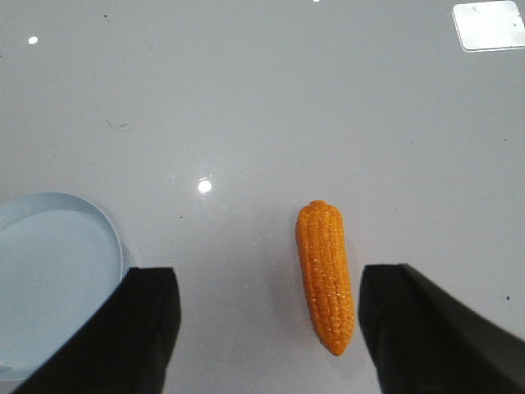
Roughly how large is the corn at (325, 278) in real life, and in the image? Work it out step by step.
True size ≈ 13.7 cm
Endpoints: (315, 201), (335, 354)
Size in the image = √((335 - 315)² + (354 - 201)²) = 154 px
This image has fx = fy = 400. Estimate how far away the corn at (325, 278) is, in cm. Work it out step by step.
Distance from the camera = focal length × true size / size in the image = 400 × 13.7 / 154 = 35.6 cm
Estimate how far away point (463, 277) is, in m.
0.38
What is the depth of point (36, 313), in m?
0.41
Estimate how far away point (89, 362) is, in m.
0.08
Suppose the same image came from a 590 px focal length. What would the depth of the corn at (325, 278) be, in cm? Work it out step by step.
Distance from the camera = focal length × true size / size in the image = 590 × 13.7 / 154 = 52.5 cm
